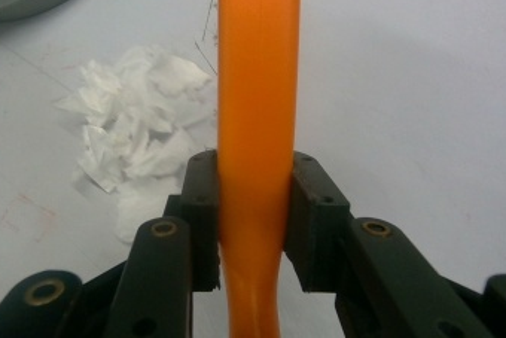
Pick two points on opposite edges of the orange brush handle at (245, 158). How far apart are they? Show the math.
True span ~ 2.1 cm
Opposite edges: (218, 158), (292, 159)
Span in pixels = sqrt((292 - 218)**2 + (159 - 158)**2) = 74 px
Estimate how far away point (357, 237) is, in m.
0.07
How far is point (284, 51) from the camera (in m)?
0.08
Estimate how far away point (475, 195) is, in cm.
19.5
